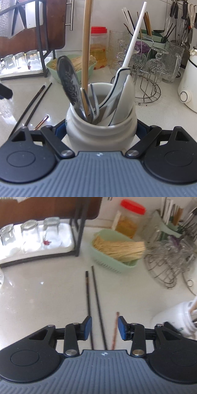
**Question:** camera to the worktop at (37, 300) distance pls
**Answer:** 9.4 inches.

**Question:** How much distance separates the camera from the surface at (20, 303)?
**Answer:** 8.8 inches.

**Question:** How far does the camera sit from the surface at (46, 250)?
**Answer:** 11.0 inches.

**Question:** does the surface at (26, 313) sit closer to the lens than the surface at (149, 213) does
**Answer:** Yes.

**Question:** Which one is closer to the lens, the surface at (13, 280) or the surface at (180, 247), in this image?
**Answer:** The surface at (13, 280).

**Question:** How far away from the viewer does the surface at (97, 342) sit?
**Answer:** 9.2 inches.

